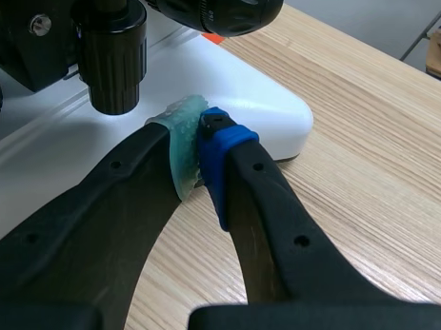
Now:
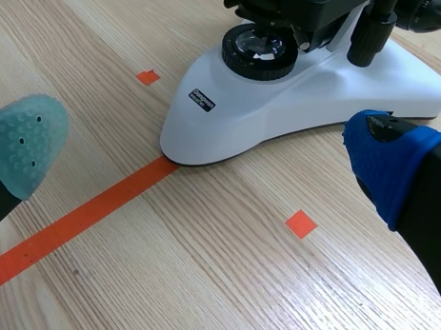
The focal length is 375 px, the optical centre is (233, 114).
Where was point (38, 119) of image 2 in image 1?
moved
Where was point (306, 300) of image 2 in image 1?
out of view
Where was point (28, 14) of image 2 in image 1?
out of view
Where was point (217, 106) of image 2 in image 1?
out of view
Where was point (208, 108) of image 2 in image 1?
out of view
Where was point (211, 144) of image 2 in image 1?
out of view
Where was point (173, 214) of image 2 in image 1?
out of view
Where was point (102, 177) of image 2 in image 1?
out of view
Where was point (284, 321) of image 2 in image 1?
out of view
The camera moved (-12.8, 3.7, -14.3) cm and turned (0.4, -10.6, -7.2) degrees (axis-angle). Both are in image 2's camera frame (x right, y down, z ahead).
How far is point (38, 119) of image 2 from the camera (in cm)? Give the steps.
Same point in image 1: it moved, so can't triangulate
Estimated depth ≈ 9.8 cm
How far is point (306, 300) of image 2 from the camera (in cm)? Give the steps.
Same point in image 1: out of view, so can't triangulate
Estimated depth ≈ 26.2 cm
